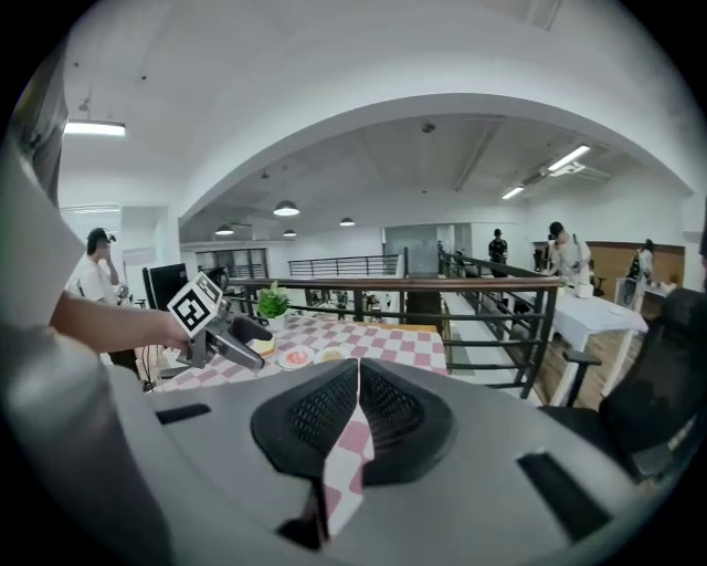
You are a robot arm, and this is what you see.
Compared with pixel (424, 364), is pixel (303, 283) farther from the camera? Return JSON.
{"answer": true}

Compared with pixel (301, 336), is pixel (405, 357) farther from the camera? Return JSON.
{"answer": false}

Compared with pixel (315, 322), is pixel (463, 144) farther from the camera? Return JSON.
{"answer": true}

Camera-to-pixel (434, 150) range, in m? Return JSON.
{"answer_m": 3.093}

